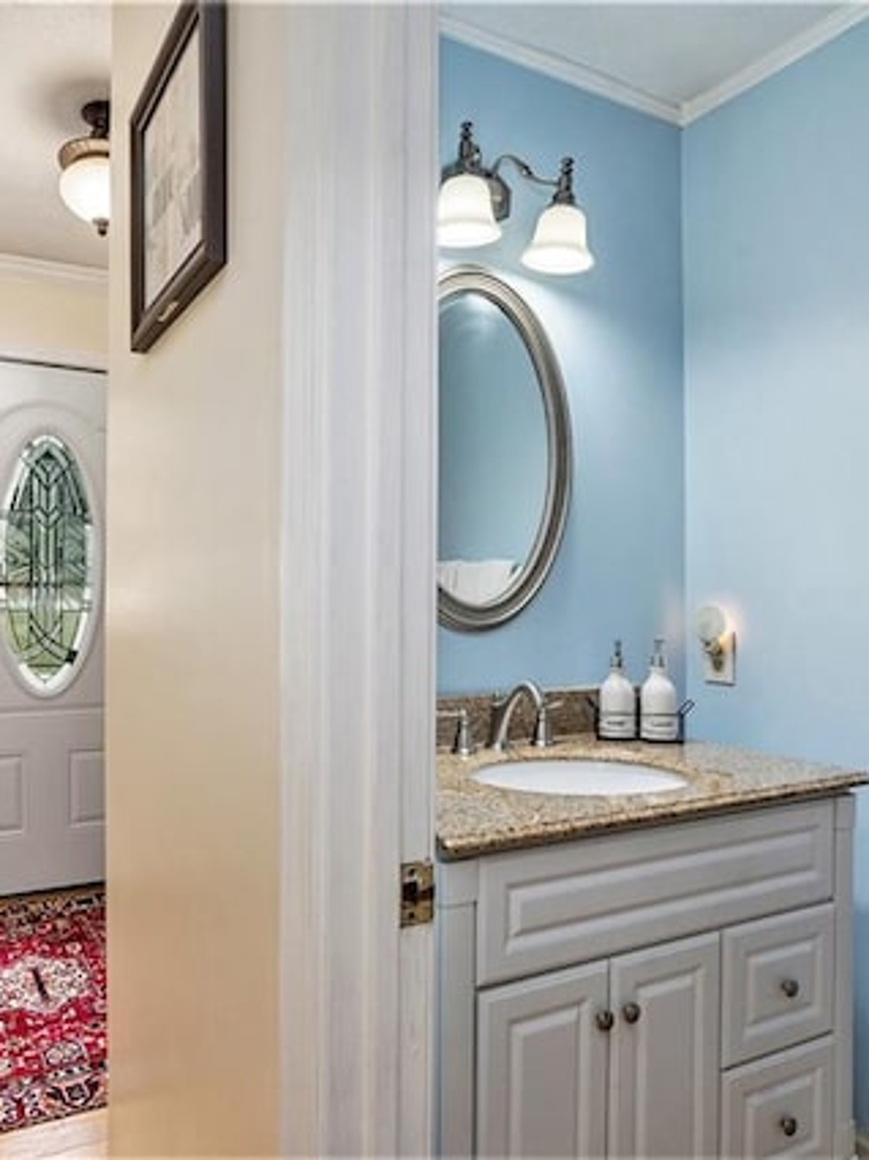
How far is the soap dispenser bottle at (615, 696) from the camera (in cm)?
190.4
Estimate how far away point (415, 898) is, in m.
0.89
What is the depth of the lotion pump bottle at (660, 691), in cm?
188.8
